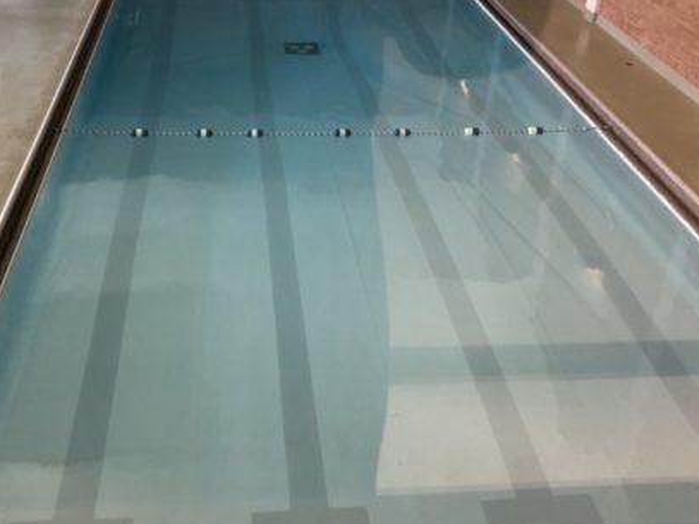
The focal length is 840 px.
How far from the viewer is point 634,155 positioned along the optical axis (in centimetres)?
643

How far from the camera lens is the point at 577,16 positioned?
918 centimetres

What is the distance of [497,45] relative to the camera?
351 inches

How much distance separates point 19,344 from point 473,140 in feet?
13.1

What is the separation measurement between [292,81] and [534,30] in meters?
2.73

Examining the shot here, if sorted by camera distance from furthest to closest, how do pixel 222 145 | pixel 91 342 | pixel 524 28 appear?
pixel 524 28 → pixel 222 145 → pixel 91 342

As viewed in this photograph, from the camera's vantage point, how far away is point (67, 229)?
17.5 feet

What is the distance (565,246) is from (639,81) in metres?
2.71

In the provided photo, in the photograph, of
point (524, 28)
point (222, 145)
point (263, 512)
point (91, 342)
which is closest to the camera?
point (263, 512)

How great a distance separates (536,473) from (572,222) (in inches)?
94.5

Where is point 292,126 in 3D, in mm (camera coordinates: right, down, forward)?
(-470, -1124, 6917)

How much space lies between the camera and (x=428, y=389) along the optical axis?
4320 mm

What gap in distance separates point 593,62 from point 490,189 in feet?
8.28

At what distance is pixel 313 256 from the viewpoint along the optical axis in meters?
5.26

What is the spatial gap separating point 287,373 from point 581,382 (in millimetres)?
1516

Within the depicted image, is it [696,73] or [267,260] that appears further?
[696,73]

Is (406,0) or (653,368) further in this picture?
(406,0)

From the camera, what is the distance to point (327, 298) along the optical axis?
4.91m

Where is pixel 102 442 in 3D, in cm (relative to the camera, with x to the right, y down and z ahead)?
(-114, 83, 386)

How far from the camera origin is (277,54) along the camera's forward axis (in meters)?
8.39

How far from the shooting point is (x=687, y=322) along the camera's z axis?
4885mm

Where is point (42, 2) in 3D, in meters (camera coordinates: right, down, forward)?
(-3.20, -2.70, 8.56)

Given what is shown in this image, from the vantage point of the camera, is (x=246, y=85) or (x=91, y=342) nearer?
(x=91, y=342)
